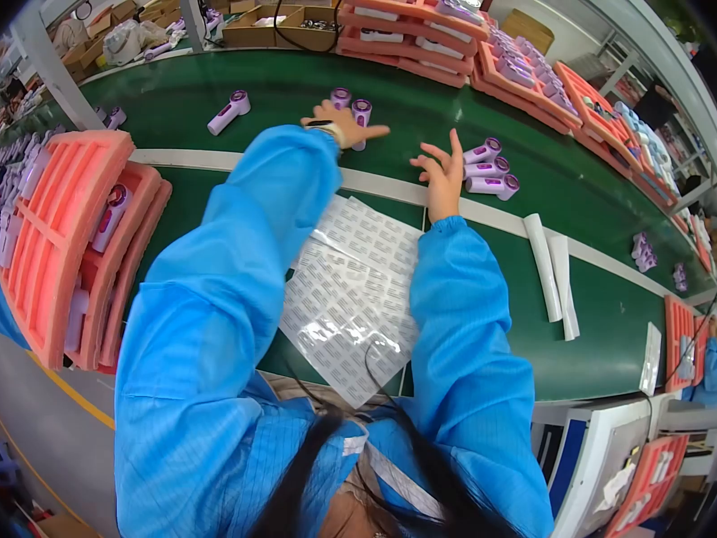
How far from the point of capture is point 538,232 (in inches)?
16.66

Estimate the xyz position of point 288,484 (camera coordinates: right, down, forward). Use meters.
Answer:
(-0.044, 0.136, 0.131)

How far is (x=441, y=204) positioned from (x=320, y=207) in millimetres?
168

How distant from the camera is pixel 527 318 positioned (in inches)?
16.08

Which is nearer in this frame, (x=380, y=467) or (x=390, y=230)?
(x=380, y=467)

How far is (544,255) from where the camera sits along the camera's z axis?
0.415 meters

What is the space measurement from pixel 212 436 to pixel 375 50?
28.70 inches

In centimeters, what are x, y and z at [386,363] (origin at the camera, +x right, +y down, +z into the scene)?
(3.8, 12.9, 36.1)

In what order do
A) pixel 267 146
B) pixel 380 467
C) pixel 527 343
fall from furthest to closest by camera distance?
pixel 527 343 > pixel 267 146 > pixel 380 467

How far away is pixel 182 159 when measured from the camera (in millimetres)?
414

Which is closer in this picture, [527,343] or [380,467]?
[380,467]

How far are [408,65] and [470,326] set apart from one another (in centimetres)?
60.0

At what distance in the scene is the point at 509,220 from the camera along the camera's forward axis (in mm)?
452

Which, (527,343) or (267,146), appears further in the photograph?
(527,343)

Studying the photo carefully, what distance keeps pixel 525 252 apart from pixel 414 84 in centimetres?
47.3

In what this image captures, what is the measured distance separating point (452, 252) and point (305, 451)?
0.279 m

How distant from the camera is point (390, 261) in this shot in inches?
15.72

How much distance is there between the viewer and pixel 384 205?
432 mm

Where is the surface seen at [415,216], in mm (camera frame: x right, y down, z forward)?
(92, -84, 435)

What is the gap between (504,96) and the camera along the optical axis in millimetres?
544

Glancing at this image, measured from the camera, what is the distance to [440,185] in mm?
368

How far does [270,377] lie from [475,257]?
1.294ft

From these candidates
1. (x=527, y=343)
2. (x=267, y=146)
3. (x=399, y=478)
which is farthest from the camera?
(x=527, y=343)
